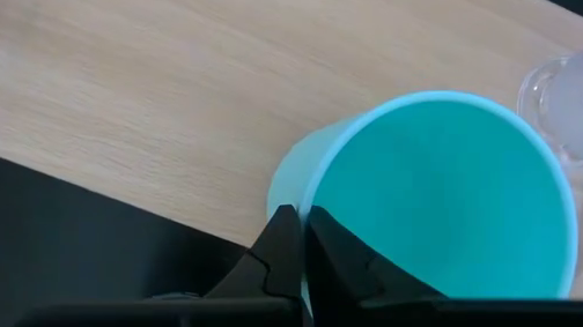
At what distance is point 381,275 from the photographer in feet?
0.22

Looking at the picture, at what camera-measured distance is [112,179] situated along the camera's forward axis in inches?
6.84

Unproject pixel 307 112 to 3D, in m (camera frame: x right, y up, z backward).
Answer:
(0.008, 0.026, -0.194)

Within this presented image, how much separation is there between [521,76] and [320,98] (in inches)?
4.57

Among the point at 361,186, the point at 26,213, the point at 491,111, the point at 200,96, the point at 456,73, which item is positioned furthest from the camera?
the point at 26,213

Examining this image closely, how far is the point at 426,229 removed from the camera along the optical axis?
154 millimetres

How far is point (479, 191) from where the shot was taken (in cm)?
13.7

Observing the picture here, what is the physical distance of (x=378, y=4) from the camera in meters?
0.20

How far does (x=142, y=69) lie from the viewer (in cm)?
17.9

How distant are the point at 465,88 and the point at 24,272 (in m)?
0.35

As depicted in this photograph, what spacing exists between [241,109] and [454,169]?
0.10 metres

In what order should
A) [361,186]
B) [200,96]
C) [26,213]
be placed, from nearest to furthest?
[361,186]
[200,96]
[26,213]

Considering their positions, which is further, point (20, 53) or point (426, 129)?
point (20, 53)

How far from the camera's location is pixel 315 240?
0.08 meters

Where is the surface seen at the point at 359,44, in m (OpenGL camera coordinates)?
(0.035, 0.063, -0.200)

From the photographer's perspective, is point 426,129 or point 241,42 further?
point 241,42

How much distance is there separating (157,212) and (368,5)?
15.3cm

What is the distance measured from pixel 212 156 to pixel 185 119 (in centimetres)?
2.2

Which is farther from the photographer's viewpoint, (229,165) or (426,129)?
(229,165)

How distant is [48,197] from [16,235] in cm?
4.0

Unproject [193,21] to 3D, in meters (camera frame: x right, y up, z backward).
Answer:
(-0.049, 0.072, -0.185)

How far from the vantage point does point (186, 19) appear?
0.18m

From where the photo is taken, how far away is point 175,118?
0.593 feet
